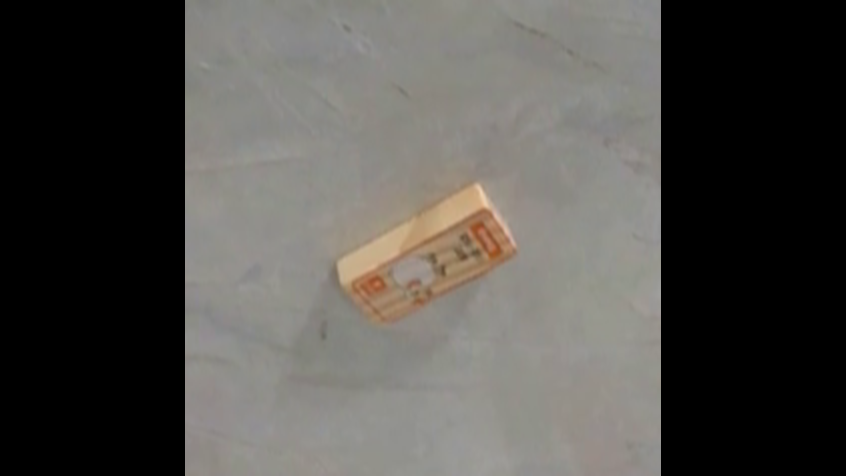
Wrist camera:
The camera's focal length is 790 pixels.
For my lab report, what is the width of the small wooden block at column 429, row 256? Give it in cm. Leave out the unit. 3.0
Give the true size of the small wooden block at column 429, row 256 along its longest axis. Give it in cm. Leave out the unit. 6.1
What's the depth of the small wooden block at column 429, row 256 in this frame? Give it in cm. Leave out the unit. 27.8
